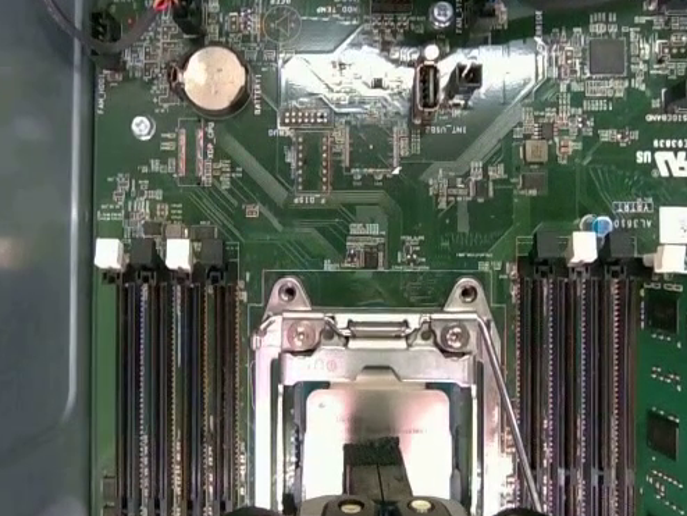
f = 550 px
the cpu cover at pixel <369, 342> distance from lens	16.7 cm
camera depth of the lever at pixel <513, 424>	16.9 cm
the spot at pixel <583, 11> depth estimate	17.0 cm
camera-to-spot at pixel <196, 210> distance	17.4 cm
